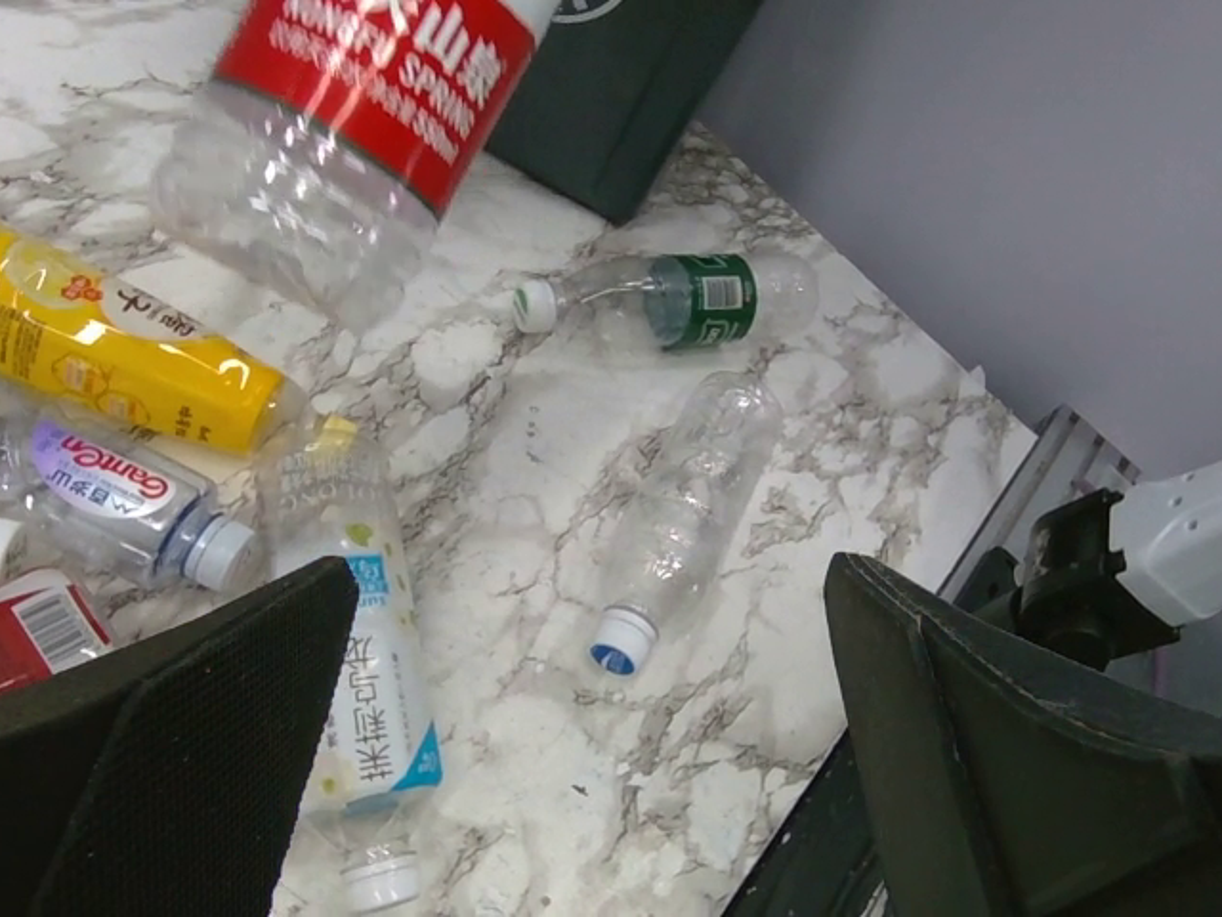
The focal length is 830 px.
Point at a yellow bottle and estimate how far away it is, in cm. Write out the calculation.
Position in the image: (60, 325)
Opposite edges: (51, 396), (103, 277)
Apparent span = sqrt((103 - 51)^2 + (396 - 277)^2) = 130 px
Physical span: about 6.1 cm
Distance = focal length * physical span / apparent span = 830 * 6.1 / 130 = 38.9 cm
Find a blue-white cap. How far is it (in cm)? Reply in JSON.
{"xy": [623, 640], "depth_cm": 41.8}
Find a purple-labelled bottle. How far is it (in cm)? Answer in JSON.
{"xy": [100, 488], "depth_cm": 34.9}
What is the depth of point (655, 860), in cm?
41.3
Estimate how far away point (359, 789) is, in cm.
32.6
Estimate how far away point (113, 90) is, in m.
0.53
